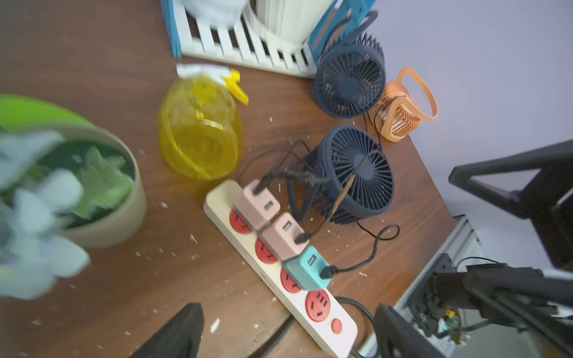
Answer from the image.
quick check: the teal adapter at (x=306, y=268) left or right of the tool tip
right

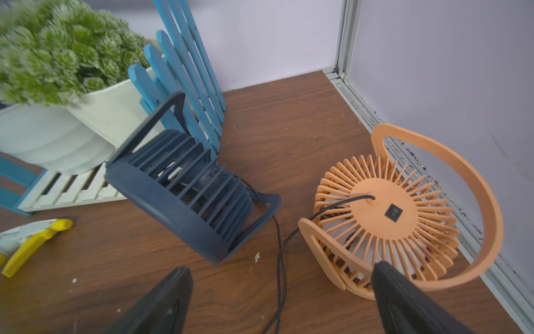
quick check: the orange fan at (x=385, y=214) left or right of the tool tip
right

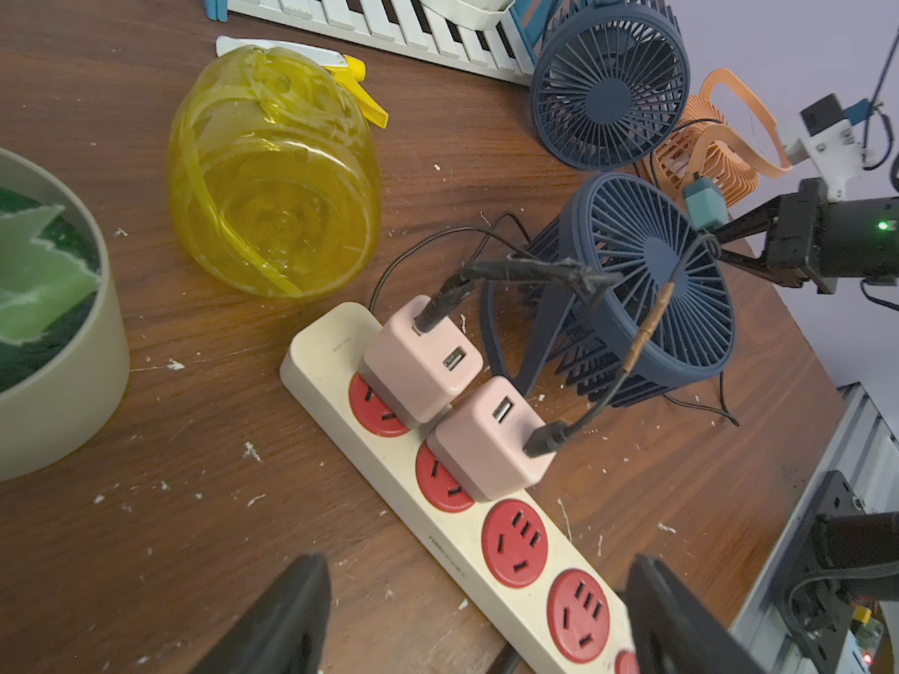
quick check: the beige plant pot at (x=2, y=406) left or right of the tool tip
left

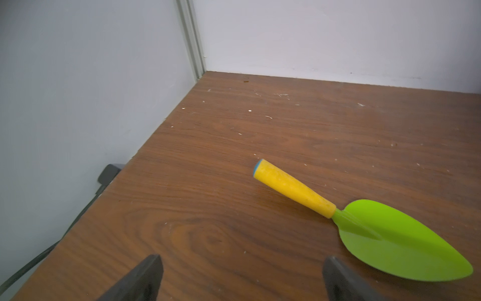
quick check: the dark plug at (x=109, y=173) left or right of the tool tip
left

